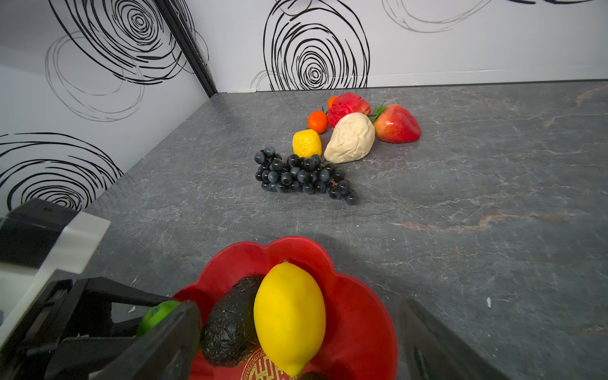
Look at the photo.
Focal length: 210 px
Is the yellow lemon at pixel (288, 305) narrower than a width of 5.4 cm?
no
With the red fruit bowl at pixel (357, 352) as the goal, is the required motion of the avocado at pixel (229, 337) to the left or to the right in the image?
right
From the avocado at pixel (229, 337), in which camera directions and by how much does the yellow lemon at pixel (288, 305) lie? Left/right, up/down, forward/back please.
right 5.5 cm, then up 3.1 cm, then back 0.7 cm
